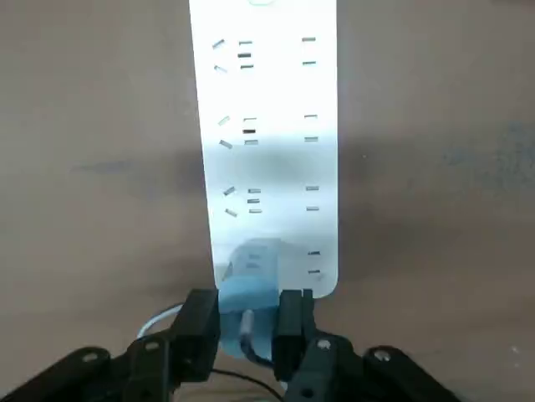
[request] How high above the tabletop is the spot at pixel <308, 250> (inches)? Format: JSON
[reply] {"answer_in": 0.6}
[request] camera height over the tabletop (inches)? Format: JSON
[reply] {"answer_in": 8.4}
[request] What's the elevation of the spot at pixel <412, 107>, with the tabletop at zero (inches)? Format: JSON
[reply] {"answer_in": 0.0}
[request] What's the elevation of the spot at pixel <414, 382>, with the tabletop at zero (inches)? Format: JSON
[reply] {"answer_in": 5.6}
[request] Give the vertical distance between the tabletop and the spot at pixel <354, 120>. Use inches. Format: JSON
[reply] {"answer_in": 0.0}
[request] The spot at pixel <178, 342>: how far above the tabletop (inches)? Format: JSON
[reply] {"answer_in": 4.8}
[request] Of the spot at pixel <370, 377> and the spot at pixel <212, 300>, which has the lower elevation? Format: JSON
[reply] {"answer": "spot at pixel <212, 300>"}
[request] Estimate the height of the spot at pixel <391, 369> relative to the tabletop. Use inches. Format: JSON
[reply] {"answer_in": 5.4}
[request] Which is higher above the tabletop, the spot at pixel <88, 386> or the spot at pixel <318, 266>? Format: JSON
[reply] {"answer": "spot at pixel <88, 386>"}
